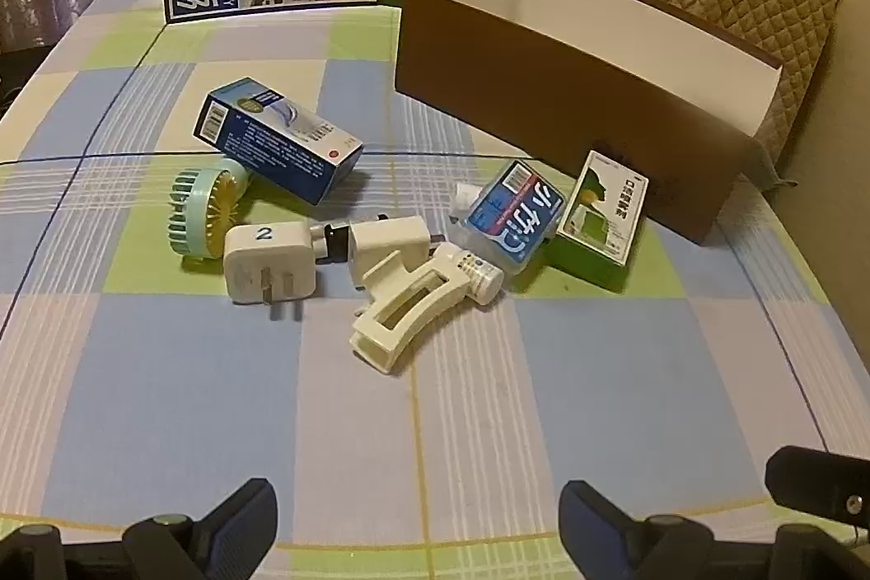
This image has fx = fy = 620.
**Estimate the white charger block at (268, 258)'s real width, not how big it looks in the image. Measure in meters.**
0.058

**Which one's nearer, the brown box at (556, 58) or the white charger block at (268, 258)?**
white charger block

